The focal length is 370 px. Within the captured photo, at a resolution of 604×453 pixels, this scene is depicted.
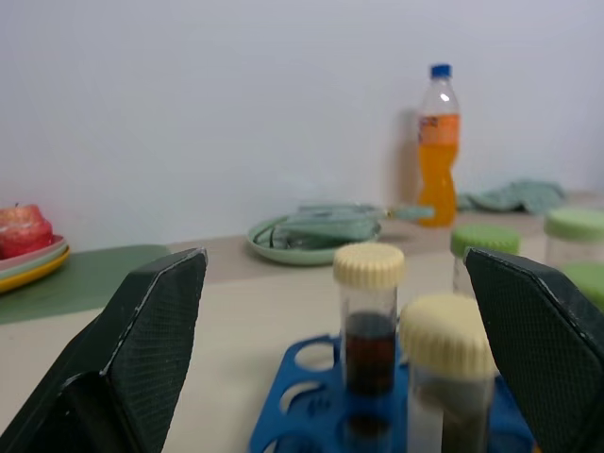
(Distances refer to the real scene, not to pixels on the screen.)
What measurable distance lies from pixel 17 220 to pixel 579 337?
1.940 feet

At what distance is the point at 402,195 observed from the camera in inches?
25.93

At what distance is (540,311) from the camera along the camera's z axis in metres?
0.070

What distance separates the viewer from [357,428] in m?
0.173

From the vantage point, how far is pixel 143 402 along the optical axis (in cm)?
6.5

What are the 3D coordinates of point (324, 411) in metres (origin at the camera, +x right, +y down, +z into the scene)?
(0.011, 0.091, 0.184)

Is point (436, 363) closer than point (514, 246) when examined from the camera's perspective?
Yes

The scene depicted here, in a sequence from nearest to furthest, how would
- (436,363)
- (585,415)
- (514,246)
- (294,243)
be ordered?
(585,415) → (436,363) → (514,246) → (294,243)

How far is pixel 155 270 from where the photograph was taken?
0.247 feet

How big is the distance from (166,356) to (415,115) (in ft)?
2.079

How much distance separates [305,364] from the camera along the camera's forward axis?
0.244m

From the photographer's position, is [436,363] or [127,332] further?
[436,363]

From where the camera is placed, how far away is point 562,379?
0.064 meters

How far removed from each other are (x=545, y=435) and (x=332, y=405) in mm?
132

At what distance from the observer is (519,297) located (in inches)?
3.00

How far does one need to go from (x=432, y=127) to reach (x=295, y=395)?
18.89 inches

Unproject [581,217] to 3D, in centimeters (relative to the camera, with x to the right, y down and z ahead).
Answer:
(15.9, -0.6, 21.1)

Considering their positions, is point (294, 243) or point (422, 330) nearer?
point (422, 330)

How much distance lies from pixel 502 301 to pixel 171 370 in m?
0.073

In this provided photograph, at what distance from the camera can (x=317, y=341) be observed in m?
0.244

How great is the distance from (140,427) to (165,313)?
2.0 centimetres

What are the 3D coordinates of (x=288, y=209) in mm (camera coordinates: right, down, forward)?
(-23, -29, 618)

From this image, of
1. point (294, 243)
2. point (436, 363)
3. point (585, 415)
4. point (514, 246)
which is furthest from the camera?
point (294, 243)
